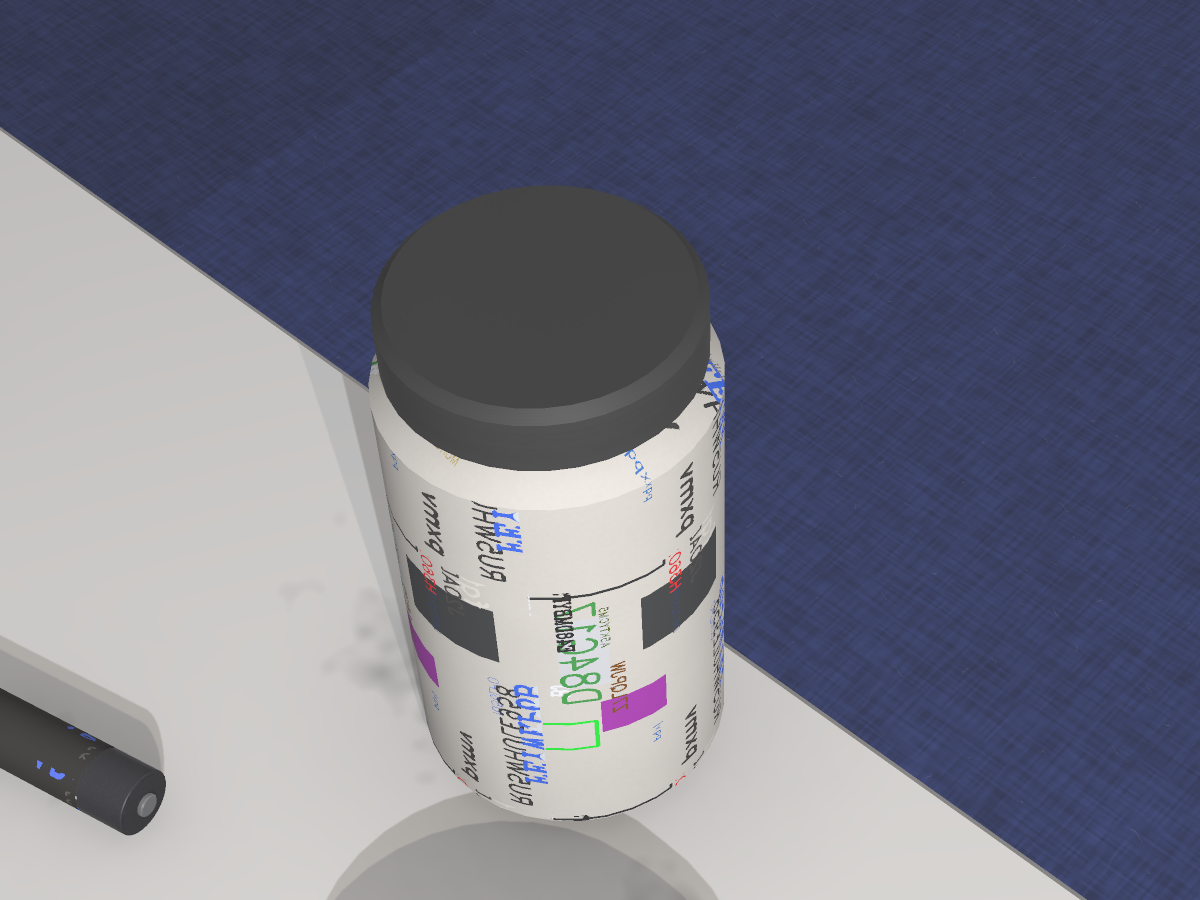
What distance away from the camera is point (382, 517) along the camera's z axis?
0.49m

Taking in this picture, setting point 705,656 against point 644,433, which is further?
point 705,656

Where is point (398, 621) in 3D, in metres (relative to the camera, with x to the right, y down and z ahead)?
(-0.044, 0.037, 0.473)

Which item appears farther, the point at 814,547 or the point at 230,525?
the point at 814,547

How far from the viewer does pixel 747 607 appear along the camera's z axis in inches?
61.85

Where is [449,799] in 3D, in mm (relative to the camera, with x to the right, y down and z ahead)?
(-31, 71, 443)

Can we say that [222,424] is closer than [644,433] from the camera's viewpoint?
No

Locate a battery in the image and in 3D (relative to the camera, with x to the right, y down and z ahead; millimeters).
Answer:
(78, 767), at (-104, 64, 435)

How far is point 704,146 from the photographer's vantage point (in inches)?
75.09

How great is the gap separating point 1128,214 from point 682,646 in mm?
1505

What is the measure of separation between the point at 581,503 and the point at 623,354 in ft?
0.09

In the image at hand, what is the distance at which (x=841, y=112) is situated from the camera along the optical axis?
6.331 ft

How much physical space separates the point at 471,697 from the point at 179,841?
75mm

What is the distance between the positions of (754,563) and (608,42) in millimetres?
627

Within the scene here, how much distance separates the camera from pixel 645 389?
35.1 centimetres

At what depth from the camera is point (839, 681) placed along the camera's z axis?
1525 millimetres

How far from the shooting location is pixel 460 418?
35.0 centimetres

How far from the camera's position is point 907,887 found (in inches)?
16.74
